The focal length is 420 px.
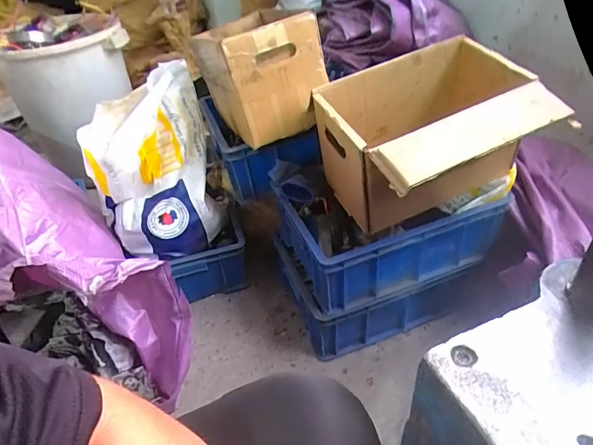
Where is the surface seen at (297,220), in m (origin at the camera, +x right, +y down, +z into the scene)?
(0.002, -0.004, 0.877)

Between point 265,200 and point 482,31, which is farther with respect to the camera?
point 482,31

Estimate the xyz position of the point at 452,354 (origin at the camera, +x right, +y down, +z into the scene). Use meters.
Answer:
(0.140, 0.119, 0.380)

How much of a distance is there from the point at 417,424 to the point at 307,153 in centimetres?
58.5

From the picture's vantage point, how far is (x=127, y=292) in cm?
74.8

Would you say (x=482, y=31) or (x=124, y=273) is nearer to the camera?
(x=124, y=273)

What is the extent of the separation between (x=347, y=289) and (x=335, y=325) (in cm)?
9.0

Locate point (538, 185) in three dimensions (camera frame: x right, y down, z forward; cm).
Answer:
(45.4, -6.9, 78.9)

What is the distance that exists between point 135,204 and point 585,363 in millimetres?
835

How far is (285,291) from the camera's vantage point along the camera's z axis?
100.4 cm

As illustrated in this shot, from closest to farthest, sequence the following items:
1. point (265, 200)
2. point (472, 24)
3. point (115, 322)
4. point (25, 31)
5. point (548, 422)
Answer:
point (548, 422), point (115, 322), point (265, 200), point (472, 24), point (25, 31)

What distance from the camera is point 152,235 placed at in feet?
2.965

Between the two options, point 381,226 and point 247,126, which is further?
point 247,126

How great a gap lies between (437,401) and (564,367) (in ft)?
0.365

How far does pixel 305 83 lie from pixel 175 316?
48.9 cm

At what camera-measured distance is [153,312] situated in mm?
766

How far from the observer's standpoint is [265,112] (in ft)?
2.744

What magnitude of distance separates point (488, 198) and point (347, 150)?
301 millimetres

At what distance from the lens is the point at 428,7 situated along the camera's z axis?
0.976 meters

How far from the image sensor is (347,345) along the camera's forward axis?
865mm

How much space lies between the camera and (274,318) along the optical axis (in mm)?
954

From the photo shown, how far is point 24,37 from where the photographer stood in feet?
4.140

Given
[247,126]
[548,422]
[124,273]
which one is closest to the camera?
[548,422]
